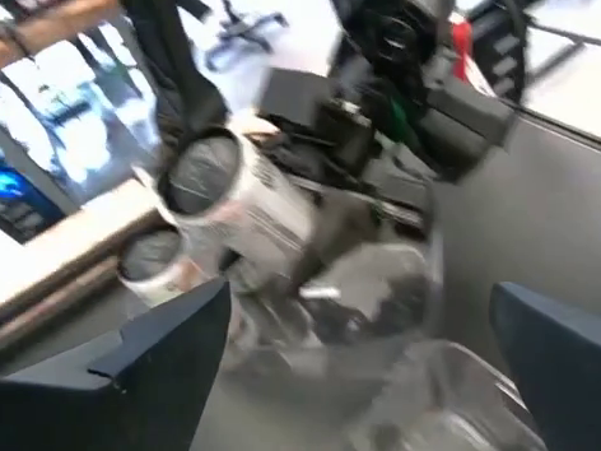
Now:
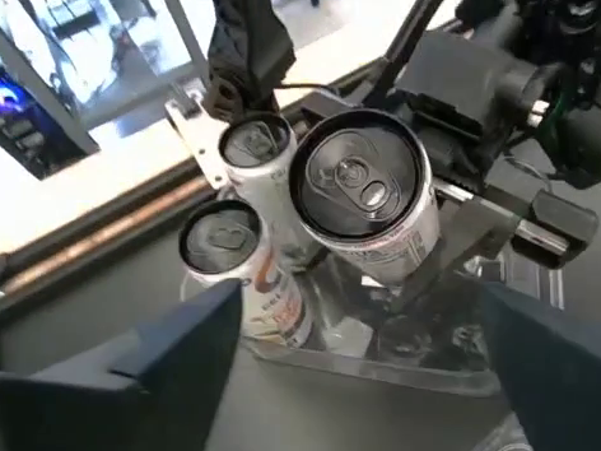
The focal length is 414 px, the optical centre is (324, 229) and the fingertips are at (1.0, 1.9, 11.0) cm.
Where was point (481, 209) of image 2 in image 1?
[342, 197]
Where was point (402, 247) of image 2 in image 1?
[247, 221]
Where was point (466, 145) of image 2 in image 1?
[327, 152]
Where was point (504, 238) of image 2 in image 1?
[374, 221]
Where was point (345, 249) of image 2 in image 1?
[197, 223]
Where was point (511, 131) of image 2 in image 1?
[375, 140]
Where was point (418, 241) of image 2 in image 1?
[268, 218]
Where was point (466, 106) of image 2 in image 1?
[297, 115]
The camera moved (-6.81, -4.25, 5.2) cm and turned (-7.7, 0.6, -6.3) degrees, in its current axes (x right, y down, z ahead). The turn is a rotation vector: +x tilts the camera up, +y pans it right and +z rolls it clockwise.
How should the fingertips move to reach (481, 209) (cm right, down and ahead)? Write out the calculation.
Same point in image 1: (342, 197)
Lens distortion: small
Without the rotation = (342, 197) rotated by (7.7, -0.6, 6.3) degrees = (345, 142)
Parallax in x = 345 - 481 = -136 px
Pixels from centre = 345 - 324 = 21 px
Depth = (focal length * move right - pixels from centre * move ahead) / parallax = (414 * (-6.81) - 21 * 5.2) / (-136) = (-2819.34 - 109.2) / (-136) = -2928.54 / (-136) = 21.5 cm
Right of the camera = (x - centre x) * depth / focal length = (481 - 324) * 21.5 / 414 = 8.2 cm
Down from the camera = (y - centre y) * depth / focal length = (209 - 229) * 21.5 / 414 = -1.0 cm
Offset = (right, down, depth) - fingertips = (8.2, -1.0, 21.5) - (1.0, 1.9, 11.0) = (7.2, -2.9, 10.5) cm
Would the fingertips close on that exact spot? no
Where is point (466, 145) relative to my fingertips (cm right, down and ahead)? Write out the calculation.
Same point in image 1: (327, 152)
Lens distortion: small
Without the rotation = (327, 152) rotated by (7.7, -0.6, 6.3) degrees = (335, 93)
Parallax in x = 335 - 466 = -131 px
Pixels from centre = 335 - 324 = 11 px
Depth = (focal length * move right - pixels from centre * move ahead) / parallax = (414 * (-6.81) - 11 * 5.2) / (-131) = (-2819.34 - 57.2) / (-131) = -2876.54 / (-131) = 22.0 cm
Right of the camera = (x - centre x) * depth / focal length = (466 - 324) * 22.0 / 414 = 7.5 cm
Down from the camera = (y - centre y) * depth / focal length = (145 - 229) * 22.0 / 414 = -4.5 cm
Offset = (right, down, depth) - fingertips = (7.5, -4.5, 22.0) - (1.0, 1.9, 11.0) = (6.5, -6.4, 11.0) cm
Would the fingertips close on that exact spot? no
